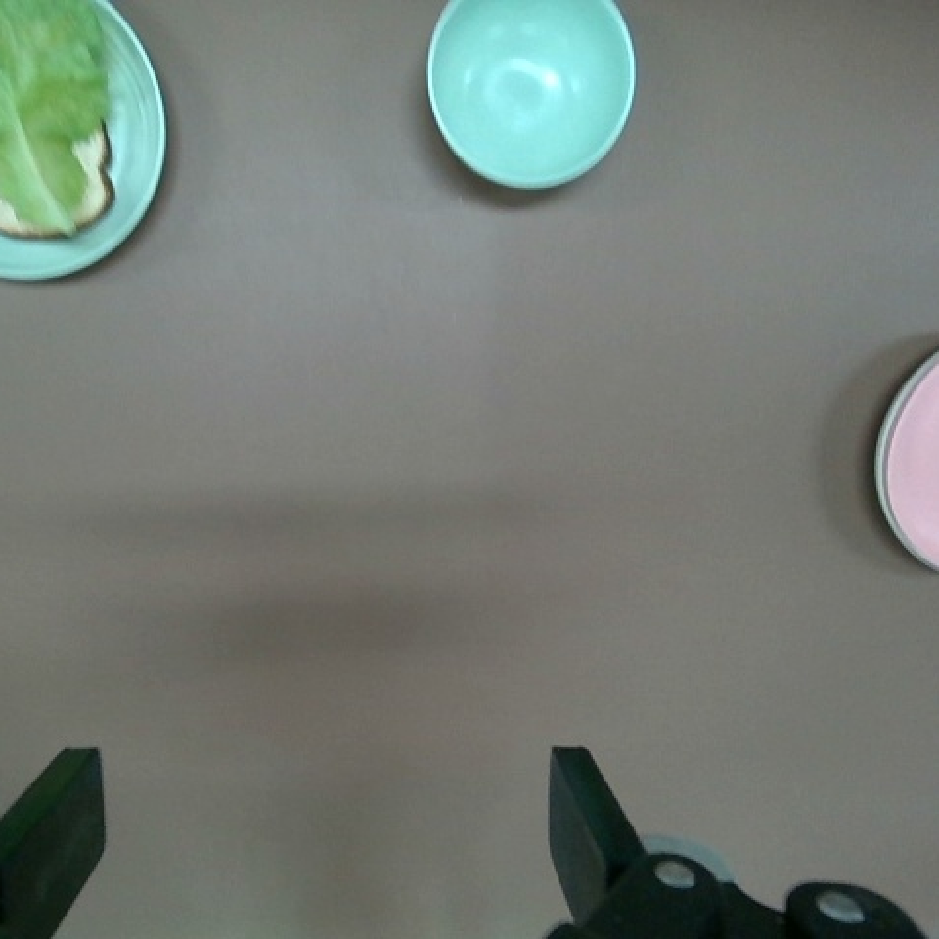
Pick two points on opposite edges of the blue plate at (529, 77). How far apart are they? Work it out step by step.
Real size ≈ 13.2 cm
Edge pixels: (431, 93), (632, 93)
Size in pixels = 632 − 431 = 201 px
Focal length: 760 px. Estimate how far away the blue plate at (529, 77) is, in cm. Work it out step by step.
Depth = focal length × real size / size in pixels = 760 × 13.2 / 201 = 49.9 cm
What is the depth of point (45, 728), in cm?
60.1
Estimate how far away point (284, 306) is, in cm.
55.2
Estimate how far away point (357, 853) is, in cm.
63.5
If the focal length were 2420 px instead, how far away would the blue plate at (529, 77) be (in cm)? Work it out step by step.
Depth = focal length × real size / size in pixels = 2420 × 13.2 / 201 = 158.9 cm
